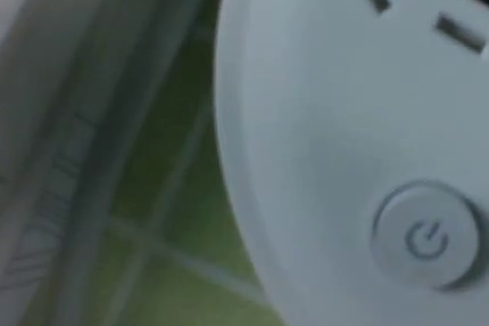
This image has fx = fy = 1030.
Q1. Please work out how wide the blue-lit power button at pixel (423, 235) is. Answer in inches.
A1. 0.6 inches

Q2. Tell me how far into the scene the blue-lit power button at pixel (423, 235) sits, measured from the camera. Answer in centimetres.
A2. 14.9 centimetres

